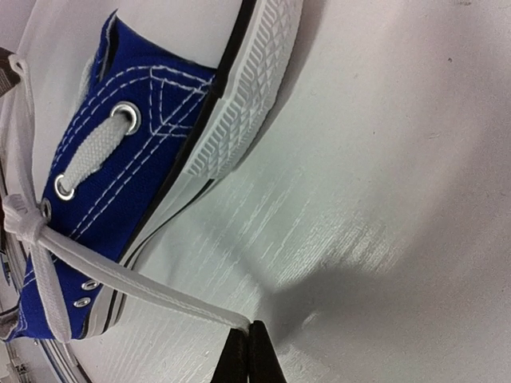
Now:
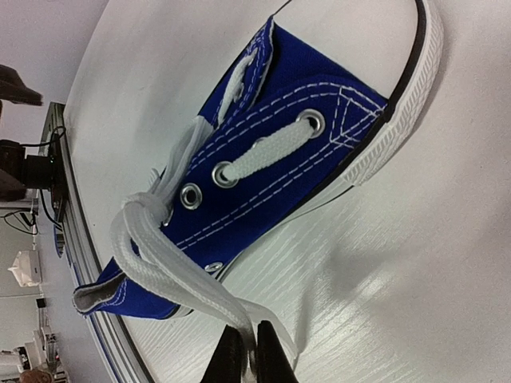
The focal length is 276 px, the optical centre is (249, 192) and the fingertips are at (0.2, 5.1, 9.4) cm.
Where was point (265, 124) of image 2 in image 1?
[85, 128]
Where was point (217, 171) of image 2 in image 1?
[58, 183]
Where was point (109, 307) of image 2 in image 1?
[24, 332]
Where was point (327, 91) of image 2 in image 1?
[136, 76]
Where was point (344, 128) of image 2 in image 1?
[164, 115]
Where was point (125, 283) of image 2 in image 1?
[20, 307]
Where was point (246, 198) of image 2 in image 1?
[85, 209]
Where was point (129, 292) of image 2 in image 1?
[26, 314]
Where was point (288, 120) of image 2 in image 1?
[101, 119]
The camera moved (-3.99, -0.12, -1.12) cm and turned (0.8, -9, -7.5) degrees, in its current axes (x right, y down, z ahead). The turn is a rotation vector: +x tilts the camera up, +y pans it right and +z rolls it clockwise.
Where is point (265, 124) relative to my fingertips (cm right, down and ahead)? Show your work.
Same point in image 1: (85, 128)
Lens distortion: too large to triangulate
Depth by eye ≈ 8.8 cm
Right of the camera = (x - centre x) × depth / focal length = (265 - 249) × 8.8 / 276 = 0.5 cm
Down from the camera = (y - centre y) × depth / focal length = (124 - 192) × 8.8 / 276 = -2.2 cm
Offset = (right, down, depth) - fingertips = (0.5, -2.2, 8.8) - (0.2, 5.1, 9.4) = (0.3, -7.3, -0.6) cm
Would closing now pinch that exact spot? no
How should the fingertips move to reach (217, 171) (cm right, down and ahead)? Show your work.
Same point in image 1: (58, 183)
Lens distortion: too large to triangulate
Depth by eye ≈ 9.5 cm
Right of the camera = (x - centre x) × depth / focal length = (217 - 249) × 9.5 / 276 = -1.1 cm
Down from the camera = (y - centre y) × depth / focal length = (171 - 192) × 9.5 / 276 = -0.7 cm
Offset = (right, down, depth) - fingertips = (-1.1, -0.7, 9.5) - (0.2, 5.1, 9.4) = (-1.3, -5.8, 0.1) cm
Would closing now pinch that exact spot? no
